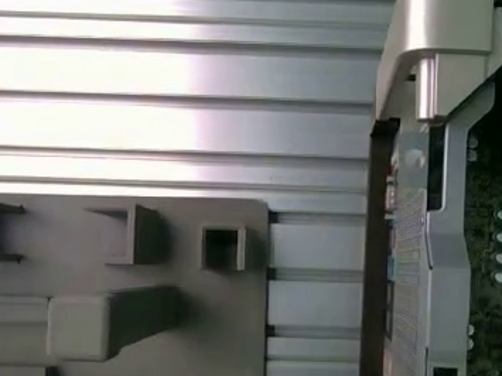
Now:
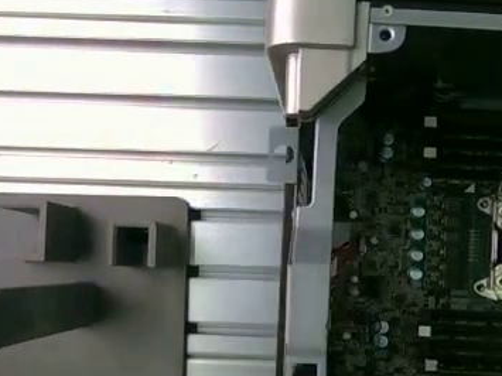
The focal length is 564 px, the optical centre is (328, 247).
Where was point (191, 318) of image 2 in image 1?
[270, 321]
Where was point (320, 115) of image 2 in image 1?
[450, 120]
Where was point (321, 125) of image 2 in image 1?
[451, 129]
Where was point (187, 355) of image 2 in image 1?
[267, 358]
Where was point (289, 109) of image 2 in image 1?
[421, 114]
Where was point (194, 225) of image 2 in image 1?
[273, 227]
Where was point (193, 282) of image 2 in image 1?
[271, 284]
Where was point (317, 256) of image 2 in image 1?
[453, 260]
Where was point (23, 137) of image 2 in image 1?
[100, 140]
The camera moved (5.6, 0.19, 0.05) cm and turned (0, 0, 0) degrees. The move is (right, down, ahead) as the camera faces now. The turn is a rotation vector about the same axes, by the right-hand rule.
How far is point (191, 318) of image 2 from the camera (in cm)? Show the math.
Same point in image 1: (270, 321)
Lens distortion: small
Without the rotation = (270, 321) rotated by (0, 0, 0) degrees = (270, 321)
Shift in x = 270 - 191 = 79 px
Pixels from centre = 270 - 328 = -58 px
Depth = (focal length × move right - pixels from centre × move ahead) / shift = (564 × 5.6 - (-58) × 0.05) / 79 = (3158.4 - (-2.9)) / 79 = 3161.3 / 79 = 40.0 cm
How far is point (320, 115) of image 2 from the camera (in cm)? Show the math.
Same point in image 1: (450, 120)
Lens distortion: small
Without the rotation = (450, 120) rotated by (0, 0, 0) degrees = (450, 120)
Shift in x = 450 - 320 = 130 px
Pixels from centre = 450 - 328 = 122 px
Depth = (focal length × move right - pixels from centre × move ahead) / shift = (564 × 5.6 - 122 × 0.05) / 130 = (3158.4 - 6.1) / 130 = 3152.3 / 130 = 24.2 cm
